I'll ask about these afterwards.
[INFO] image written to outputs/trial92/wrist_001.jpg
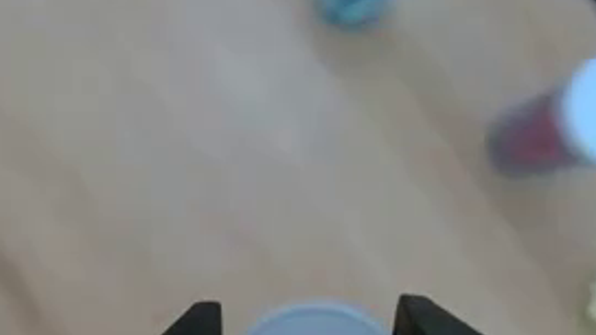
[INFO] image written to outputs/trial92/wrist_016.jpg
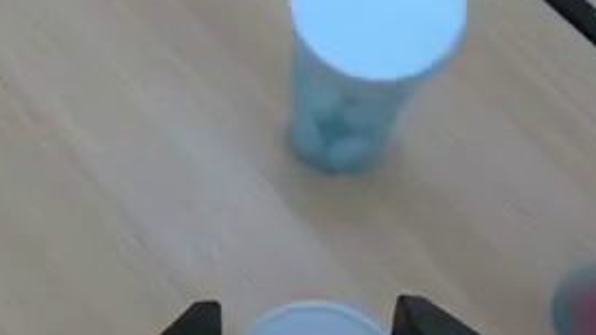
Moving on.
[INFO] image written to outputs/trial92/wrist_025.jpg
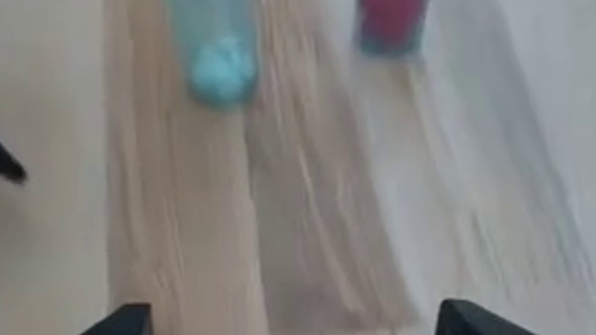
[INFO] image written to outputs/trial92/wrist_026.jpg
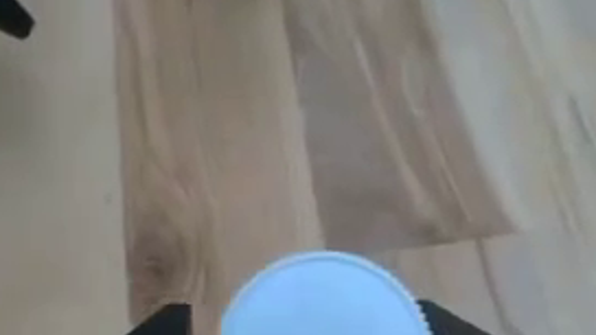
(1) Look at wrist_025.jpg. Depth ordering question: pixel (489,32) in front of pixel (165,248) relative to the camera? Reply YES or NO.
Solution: NO
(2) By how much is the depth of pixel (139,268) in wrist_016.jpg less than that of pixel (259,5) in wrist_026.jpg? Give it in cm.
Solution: 3.9 centimetres
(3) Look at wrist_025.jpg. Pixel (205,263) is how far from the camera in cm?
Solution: 20.0 centimetres
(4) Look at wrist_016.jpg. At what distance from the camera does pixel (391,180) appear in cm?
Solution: 15.2 centimetres
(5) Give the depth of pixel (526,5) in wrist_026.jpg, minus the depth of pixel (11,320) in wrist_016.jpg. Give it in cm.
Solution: 4.0 centimetres
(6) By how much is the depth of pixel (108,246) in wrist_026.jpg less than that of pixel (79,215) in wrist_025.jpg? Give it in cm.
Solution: 5.2 centimetres
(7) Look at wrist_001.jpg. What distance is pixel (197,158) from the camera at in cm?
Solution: 22.2 centimetres
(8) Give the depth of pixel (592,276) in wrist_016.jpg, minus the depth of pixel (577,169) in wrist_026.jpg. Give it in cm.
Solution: -2.6 centimetres
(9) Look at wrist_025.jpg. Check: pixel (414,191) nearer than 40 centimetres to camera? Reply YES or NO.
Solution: YES
